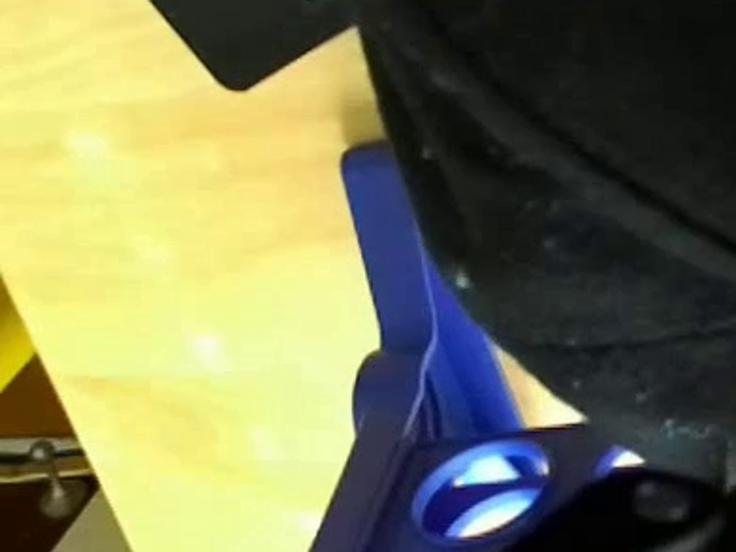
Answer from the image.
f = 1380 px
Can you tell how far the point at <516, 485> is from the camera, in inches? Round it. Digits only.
10
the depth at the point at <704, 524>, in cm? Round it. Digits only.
11
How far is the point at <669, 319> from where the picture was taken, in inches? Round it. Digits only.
6
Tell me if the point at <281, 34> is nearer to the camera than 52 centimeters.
yes
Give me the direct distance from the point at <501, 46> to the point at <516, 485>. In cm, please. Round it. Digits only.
13
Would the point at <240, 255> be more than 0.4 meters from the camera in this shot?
no
